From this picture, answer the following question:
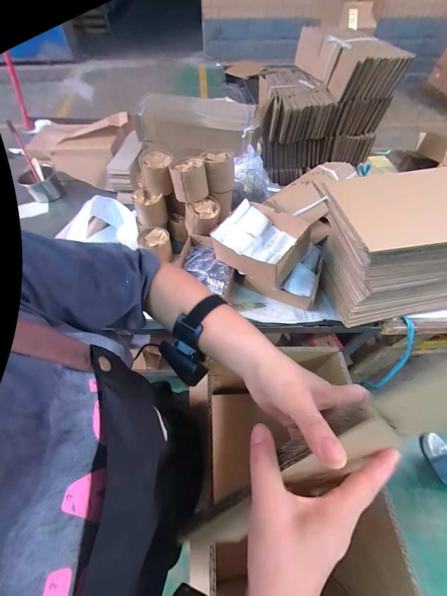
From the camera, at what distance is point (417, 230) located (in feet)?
1.931

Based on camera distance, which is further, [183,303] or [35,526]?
[183,303]

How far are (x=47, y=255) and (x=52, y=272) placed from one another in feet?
0.062

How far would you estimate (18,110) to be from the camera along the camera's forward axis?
1.224m

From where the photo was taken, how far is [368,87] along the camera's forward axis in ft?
2.294

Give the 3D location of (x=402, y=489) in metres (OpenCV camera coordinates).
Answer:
(0.758, 0.808, 1.050)

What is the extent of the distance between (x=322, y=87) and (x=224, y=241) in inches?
25.91

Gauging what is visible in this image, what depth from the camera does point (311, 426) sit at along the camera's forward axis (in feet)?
0.630

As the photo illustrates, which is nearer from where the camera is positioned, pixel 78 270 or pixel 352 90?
pixel 78 270

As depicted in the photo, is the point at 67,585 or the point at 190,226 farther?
the point at 190,226

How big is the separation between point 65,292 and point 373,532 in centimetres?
53.2

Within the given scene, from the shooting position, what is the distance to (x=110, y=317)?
291 millimetres

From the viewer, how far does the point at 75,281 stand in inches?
9.87

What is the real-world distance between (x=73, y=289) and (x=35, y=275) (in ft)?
0.111

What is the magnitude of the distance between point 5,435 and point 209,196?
0.682 metres

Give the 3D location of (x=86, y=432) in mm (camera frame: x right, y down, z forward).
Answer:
(-98, 96, 179)

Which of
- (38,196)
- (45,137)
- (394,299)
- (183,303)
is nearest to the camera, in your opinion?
(183,303)

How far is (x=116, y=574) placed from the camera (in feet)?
0.572

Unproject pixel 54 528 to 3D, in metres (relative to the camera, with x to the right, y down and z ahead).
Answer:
(-0.107, 0.146, 0.157)

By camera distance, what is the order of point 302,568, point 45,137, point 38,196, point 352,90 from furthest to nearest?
point 45,137 > point 38,196 > point 352,90 > point 302,568

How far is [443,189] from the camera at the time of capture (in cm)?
52.7

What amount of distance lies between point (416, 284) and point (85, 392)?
2.174ft

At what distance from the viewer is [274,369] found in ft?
0.803
